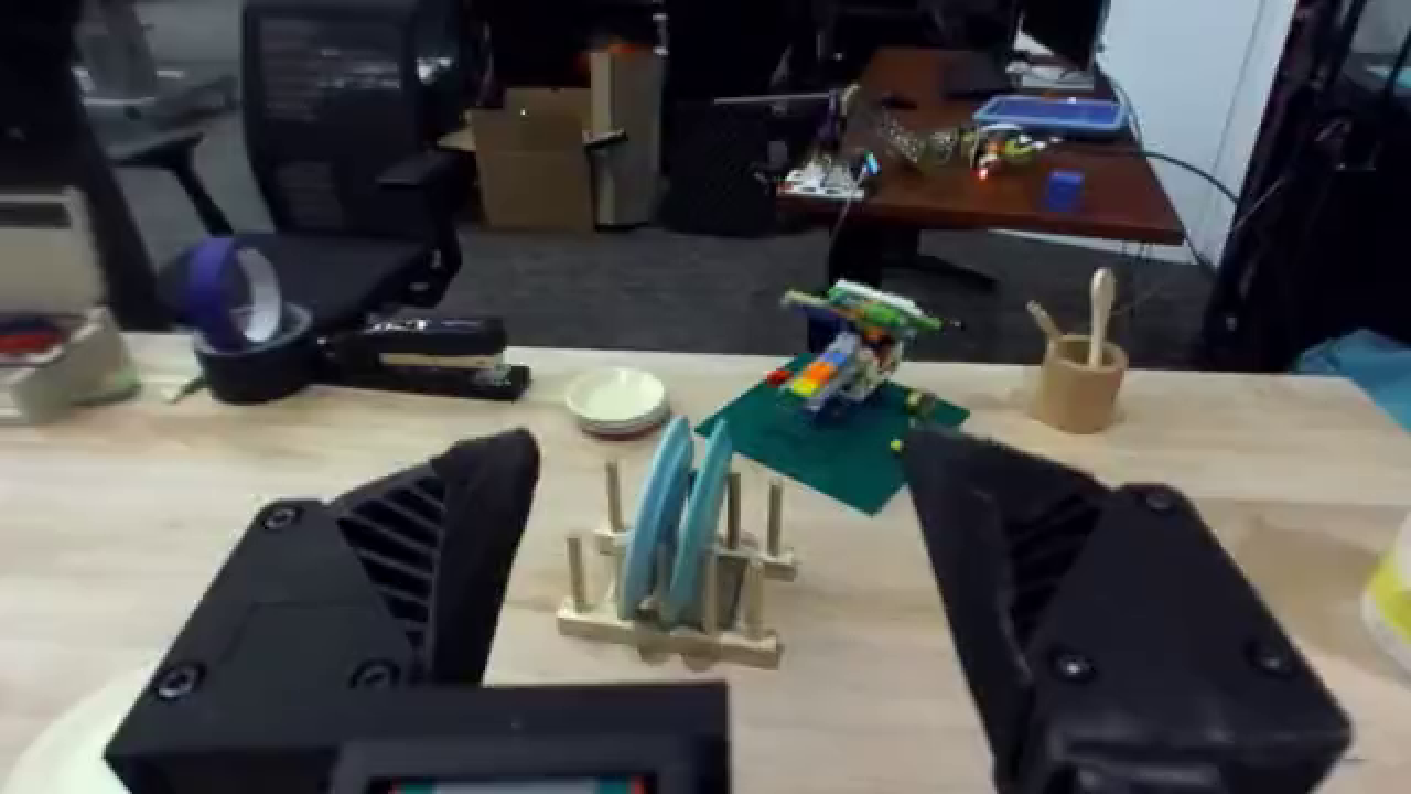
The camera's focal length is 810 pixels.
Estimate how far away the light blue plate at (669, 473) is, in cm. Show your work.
Physical size ≈ 10.7 cm
Edges: (633, 614), (682, 417)
Apparent size = √((682 − 633)² + (614 − 417)²) = 203 px
Distance = focal length × physical size ÷ apparent size = 810 × 10.7 ÷ 203 = 42.7 cm
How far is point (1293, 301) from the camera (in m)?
1.957
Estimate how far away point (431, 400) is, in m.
0.678
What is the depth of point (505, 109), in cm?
332.4
